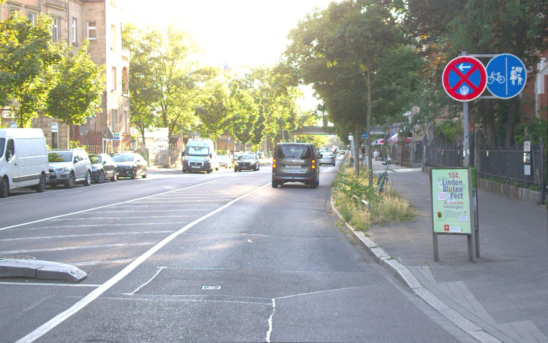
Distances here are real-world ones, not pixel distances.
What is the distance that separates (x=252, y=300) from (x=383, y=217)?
962 cm

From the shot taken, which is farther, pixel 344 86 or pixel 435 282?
pixel 344 86

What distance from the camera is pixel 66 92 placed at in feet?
167

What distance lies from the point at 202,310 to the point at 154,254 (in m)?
5.06

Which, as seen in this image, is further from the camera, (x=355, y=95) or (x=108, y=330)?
(x=355, y=95)

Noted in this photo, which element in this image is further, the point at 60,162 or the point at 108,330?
the point at 60,162

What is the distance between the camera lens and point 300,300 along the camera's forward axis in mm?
10971

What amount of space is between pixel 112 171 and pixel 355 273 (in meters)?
35.1

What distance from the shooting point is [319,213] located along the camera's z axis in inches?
1076

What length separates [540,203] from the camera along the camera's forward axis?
76.7 ft

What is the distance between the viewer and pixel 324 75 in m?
37.8

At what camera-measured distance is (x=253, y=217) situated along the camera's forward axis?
24.2 meters

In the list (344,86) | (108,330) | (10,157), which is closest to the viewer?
(108,330)

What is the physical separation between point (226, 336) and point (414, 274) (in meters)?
4.60

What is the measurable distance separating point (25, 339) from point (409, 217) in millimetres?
13048

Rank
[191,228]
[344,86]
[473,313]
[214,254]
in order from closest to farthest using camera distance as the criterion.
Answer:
[473,313] → [214,254] → [191,228] → [344,86]

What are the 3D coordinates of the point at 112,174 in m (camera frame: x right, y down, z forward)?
(-7.82, 0.31, 47.80)

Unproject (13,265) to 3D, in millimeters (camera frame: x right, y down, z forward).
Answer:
(-3641, 1371, 13784)

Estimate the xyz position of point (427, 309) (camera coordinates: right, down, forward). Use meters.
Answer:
(1.70, 1.54, 10.72)

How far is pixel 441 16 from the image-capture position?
94.3 feet

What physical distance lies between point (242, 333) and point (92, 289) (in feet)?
10.3

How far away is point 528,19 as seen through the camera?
2628cm

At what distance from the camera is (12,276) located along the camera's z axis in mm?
11430
